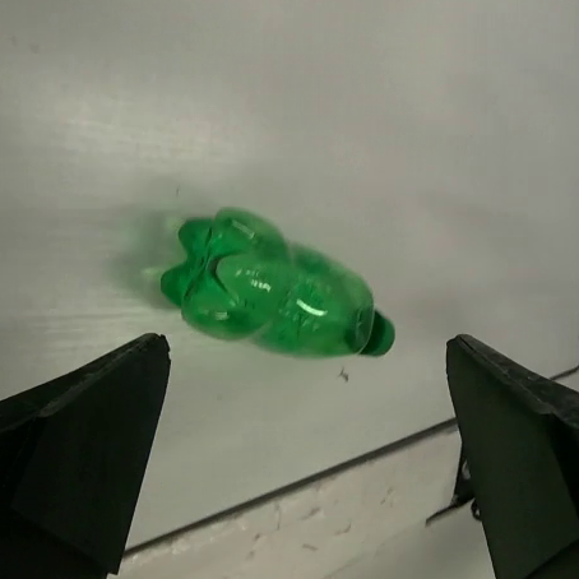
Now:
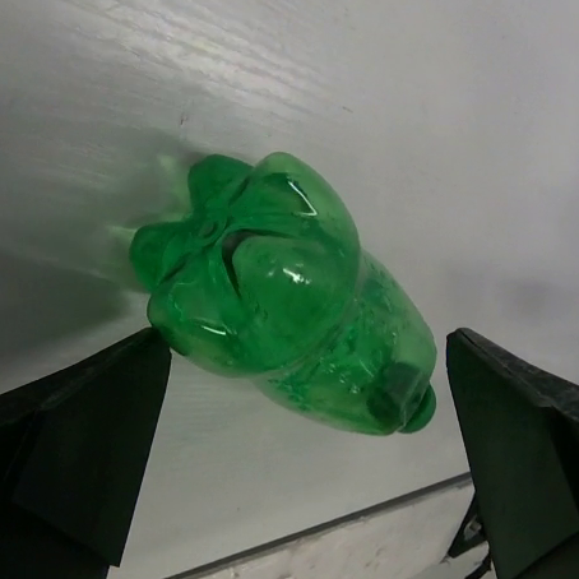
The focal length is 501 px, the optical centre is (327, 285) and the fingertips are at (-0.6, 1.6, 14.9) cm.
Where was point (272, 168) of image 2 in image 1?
[223, 217]
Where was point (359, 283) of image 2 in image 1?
[293, 264]
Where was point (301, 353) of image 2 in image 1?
[273, 310]
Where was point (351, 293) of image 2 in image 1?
[294, 274]
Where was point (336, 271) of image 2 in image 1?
[280, 264]
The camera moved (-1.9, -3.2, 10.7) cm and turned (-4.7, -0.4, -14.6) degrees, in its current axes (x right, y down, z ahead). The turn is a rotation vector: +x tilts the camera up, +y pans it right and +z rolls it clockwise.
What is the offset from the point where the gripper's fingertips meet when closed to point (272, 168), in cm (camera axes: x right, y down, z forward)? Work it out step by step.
In image 1: (223, 217)
Lens distortion: too large to triangulate
Depth: about 13.2 cm
Right of the camera = (x - centre x) * depth / focal length = (272 - 327) * 13.2 / 501 = -1.4 cm
Down from the camera = (y - centre y) * depth / focal length = (168 - 285) * 13.2 / 501 = -3.1 cm
Offset = (right, down, depth) - fingertips = (-1.4, -3.1, 13.2) - (-0.6, 1.6, 14.9) = (-0.8, -4.7, -1.7) cm
Would the fingertips close on that exact spot? no
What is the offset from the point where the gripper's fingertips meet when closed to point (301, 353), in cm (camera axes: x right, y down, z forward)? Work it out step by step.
In image 1: (273, 310)
Lens distortion: small
With the camera's turn undone = (273, 310) rotated by (4.7, 0.4, 14.6) degrees = (277, 255)
Shift in y = 255 - 353 = -98 px
Pixels from centre = 255 - 285 = -30 px
Depth = (focal length * move down - pixels from centre * move ahead) / shift = (501 * (-3.2) - (-30) * 10.7) / (-98) = (-1603.2 - (-321)) / (-98) = -1282.2 / (-98) = 13.1 cm
Right of the camera = (x - centre x) * depth / focal length = (301 - 327) * 13.1 / 501 = -0.7 cm
Down from the camera = (y - centre y) * depth / focal length = (353 - 285) * 13.1 / 501 = 1.8 cm
Offset = (right, down, depth) - fingertips = (-0.7, 1.8, 13.1) - (-0.6, 1.6, 14.9) = (-0.1, 0.2, -1.8) cm
Would the fingertips close on that exact spot? maybe
